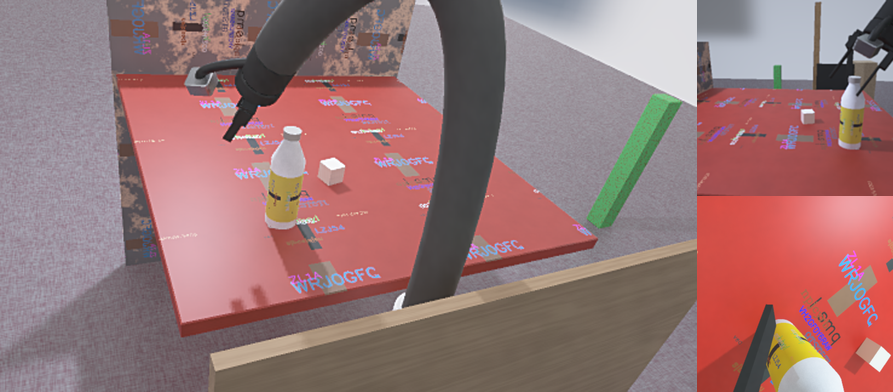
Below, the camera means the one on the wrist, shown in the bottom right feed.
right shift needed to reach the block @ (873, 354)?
Yes
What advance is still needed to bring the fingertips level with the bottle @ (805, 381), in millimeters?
8 mm forward.
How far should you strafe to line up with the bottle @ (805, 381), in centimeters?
Probably 2.1 cm to the left.
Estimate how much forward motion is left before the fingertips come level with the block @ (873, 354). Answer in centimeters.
13.1 cm more.
